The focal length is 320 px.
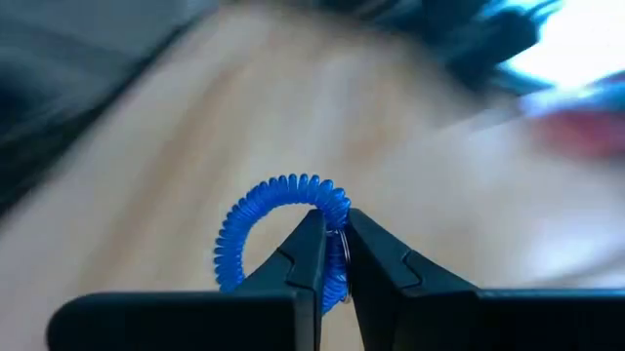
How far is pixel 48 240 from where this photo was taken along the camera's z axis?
0.774ft

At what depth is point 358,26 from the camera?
0.520m

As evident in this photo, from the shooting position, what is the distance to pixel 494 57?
49.1cm

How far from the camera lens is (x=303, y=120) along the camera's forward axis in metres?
0.364

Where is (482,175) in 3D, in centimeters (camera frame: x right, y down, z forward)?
(20.1, 0.1, 36.9)

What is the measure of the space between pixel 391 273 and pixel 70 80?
0.394 m

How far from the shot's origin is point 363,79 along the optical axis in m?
0.434

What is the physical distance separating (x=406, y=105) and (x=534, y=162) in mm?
177

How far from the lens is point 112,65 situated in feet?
1.160

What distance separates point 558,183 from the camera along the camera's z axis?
38.6cm

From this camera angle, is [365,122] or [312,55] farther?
[312,55]

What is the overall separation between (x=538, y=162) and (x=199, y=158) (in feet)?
1.351

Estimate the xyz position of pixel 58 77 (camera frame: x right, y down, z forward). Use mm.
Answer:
(-264, -101, 329)

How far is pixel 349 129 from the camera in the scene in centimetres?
37.0

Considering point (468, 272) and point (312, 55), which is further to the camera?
point (312, 55)

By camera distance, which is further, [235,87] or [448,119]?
[448,119]

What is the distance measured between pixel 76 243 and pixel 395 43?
494 mm
